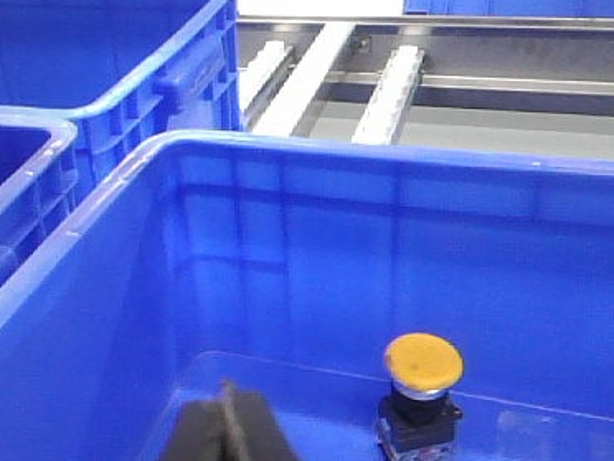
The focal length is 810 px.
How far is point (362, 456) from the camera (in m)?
0.447
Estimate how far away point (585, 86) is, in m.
0.970
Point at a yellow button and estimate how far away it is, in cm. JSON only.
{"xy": [423, 361], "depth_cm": 40.1}
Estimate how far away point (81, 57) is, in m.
0.805
